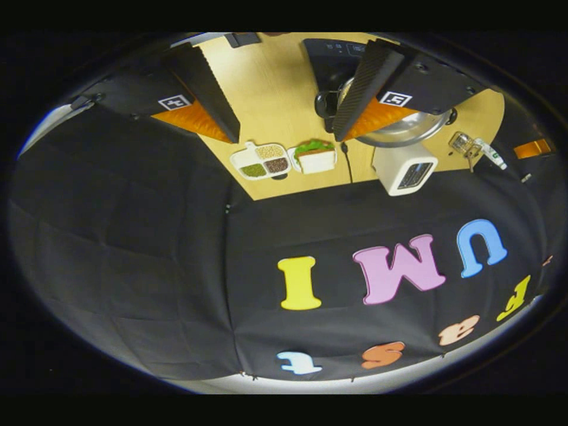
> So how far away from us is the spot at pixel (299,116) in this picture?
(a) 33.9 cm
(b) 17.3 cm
a
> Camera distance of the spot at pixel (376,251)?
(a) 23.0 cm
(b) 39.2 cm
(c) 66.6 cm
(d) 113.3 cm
c
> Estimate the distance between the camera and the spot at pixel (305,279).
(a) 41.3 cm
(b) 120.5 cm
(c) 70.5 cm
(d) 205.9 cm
c
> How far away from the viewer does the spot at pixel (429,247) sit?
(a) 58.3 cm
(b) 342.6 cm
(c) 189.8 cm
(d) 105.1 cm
a
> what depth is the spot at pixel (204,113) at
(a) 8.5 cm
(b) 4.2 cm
a
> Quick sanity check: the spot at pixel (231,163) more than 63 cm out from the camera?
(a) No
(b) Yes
a
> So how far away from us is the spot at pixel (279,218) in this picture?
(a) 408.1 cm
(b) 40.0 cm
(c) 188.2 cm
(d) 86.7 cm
d
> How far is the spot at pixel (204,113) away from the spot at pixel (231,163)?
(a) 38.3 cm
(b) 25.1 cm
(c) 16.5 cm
a
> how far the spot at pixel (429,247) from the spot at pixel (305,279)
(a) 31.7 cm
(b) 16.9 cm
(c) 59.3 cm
c
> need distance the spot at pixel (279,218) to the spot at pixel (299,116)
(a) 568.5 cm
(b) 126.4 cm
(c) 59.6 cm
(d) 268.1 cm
c
